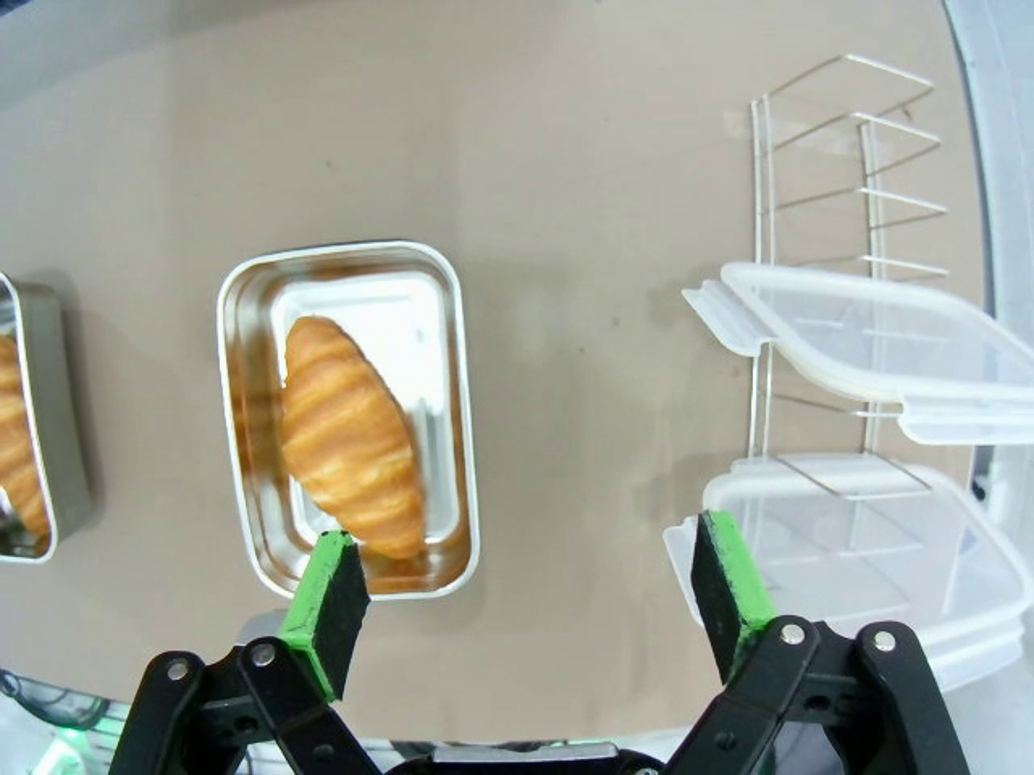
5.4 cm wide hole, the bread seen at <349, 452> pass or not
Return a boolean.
False
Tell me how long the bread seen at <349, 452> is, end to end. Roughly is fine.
Around 14 cm long.
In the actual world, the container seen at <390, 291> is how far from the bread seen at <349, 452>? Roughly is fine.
They're about 10 cm apart.
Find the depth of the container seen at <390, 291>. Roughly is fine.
That's 33 cm.
